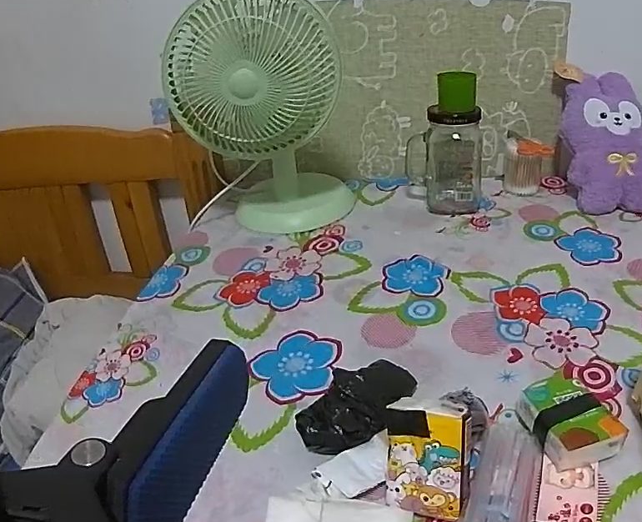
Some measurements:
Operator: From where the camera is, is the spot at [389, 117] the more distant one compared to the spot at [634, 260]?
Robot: Yes.
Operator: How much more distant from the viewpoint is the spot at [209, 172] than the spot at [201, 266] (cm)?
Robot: 19.0
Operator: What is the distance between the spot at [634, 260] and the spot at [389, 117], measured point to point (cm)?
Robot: 42.1
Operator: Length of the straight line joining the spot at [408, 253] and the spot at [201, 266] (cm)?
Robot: 25.3
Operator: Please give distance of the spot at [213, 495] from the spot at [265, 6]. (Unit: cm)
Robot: 46.5
